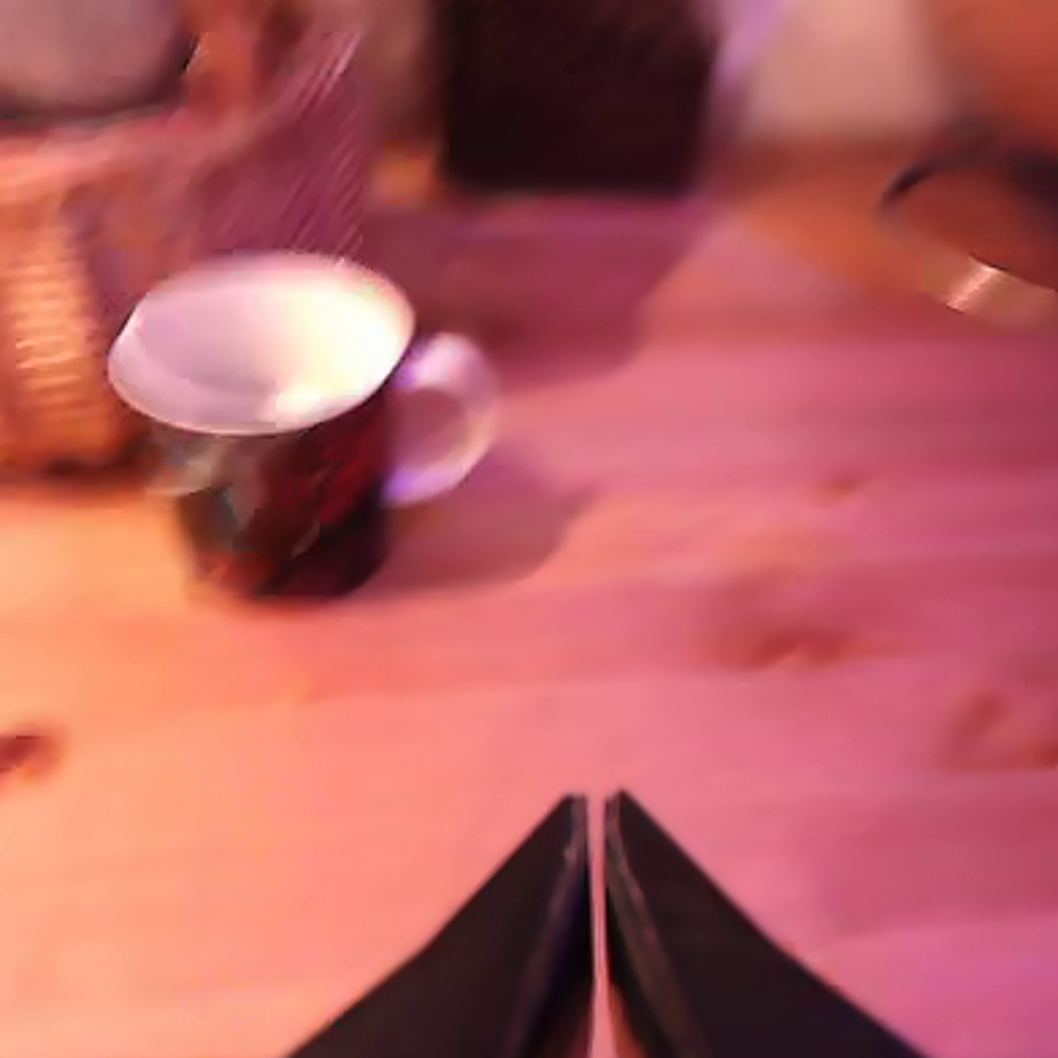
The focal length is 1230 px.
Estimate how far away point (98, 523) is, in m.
0.420
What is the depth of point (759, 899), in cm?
32.3
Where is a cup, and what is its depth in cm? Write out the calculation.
Position in the image: (280, 442)
Edge pixels: (157, 290), (389, 510)
Size in pixels = √((389 - 157)² + (510 - 290)²) = 320 px
Real size ≈ 9.8 cm
Distance = focal length × real size / size in pixels = 1230 × 9.8 / 320 = 37.7 cm
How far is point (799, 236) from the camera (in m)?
0.618
